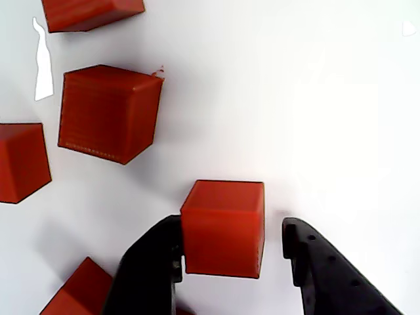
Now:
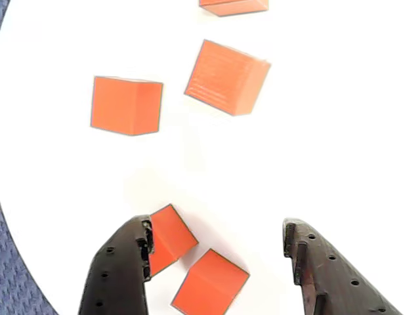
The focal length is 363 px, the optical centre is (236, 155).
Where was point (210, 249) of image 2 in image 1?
hidden
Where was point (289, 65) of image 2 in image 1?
[187, 72]
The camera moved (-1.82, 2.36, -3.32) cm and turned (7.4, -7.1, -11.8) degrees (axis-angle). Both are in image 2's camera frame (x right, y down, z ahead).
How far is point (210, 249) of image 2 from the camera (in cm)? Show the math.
Match in image 1: hidden, so can't triangulate
Depth by eye ≈ 15.4 cm
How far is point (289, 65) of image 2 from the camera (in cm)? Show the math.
Match in image 1: (187, 72)
Lens distortion: small
Without the rotation = (187, 72) rotated by (-7.4, 7.1, 11.8) degrees = (245, 117)
Shift in y = 117 - 65 = 52 px
Pixels from centre = 117 - 155 = -38 px
Depth = (focal length · move down - pixels from centre · move ahead) / shift = (363 · 2.36 - (-38) · (-3.32)) / 52 = (856.68 - 126.16) / 52 = 730.52 / 52 = 14.0 cm
